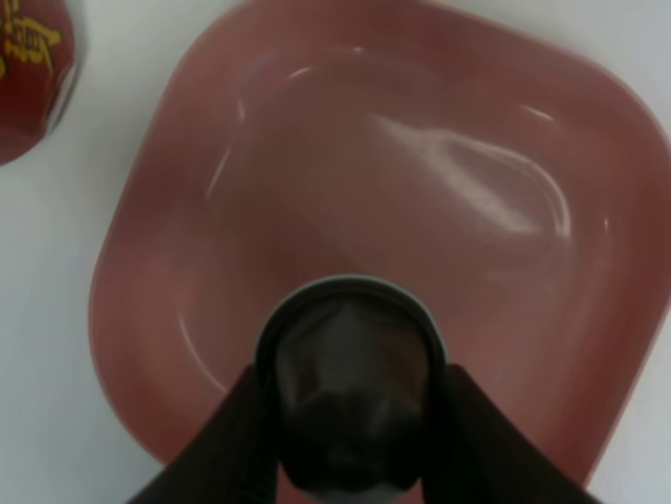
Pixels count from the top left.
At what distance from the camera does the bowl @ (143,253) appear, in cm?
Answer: 18.2 cm
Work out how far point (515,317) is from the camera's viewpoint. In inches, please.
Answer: 6.6 in
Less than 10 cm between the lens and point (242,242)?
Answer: no
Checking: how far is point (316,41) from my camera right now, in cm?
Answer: 17.3 cm
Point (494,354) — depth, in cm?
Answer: 16.7 cm
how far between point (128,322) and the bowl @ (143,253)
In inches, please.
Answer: 0.8 in
